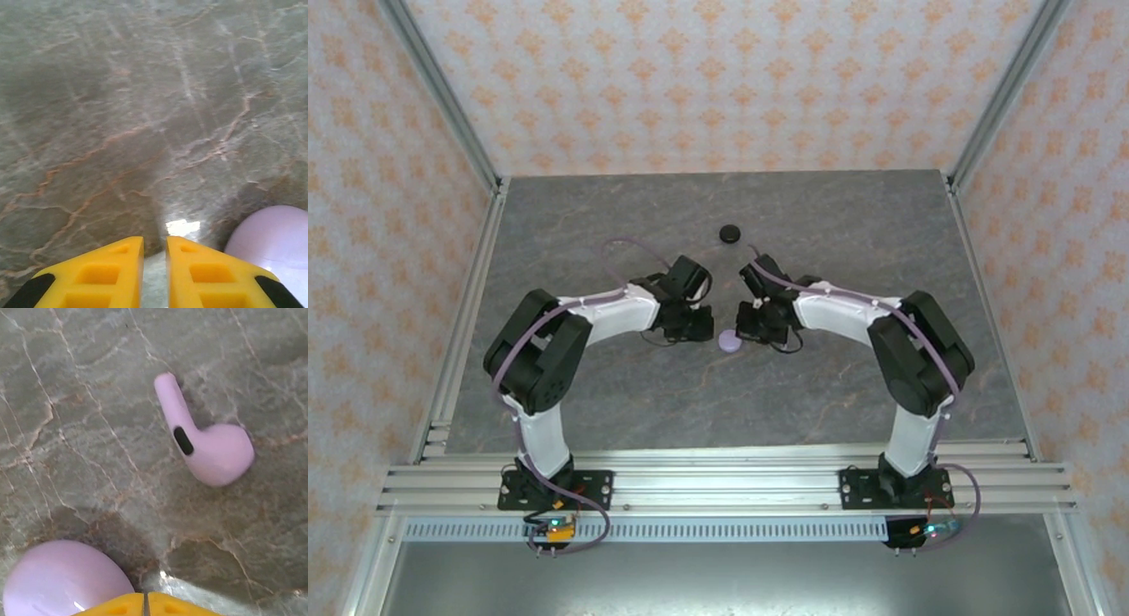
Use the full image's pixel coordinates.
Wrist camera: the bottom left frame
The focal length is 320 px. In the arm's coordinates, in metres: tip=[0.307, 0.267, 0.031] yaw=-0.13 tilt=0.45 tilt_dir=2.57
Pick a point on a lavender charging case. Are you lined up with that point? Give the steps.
Lavender charging case: pixel (66, 585)
Where the gripper would land: (163, 582)
Offset right in the image ≈ -0.024 m
Offset up in the image ≈ 0.004 m
Image right, in the arm's axes = (cos(yaw), sin(yaw)) = (cos(-0.13), sin(-0.13)) = (0.992, -0.130)
Image up, in the arm's axes = (-sin(yaw), cos(yaw)) = (0.130, 0.992)
Move = offset right × image right + offset up × image up = -0.024 × (0.992, -0.130) + 0.004 × (0.130, 0.992) = (-0.023, 0.007) m
Target = tip + move = (0.307, 0.267) + (-0.023, 0.007) = (0.284, 0.274) m
Distance to move = √((-0.023)² + 0.007²) = 0.024 m
Lined up (within 0.02 m)? 0.024 ≥ 0.02, so no
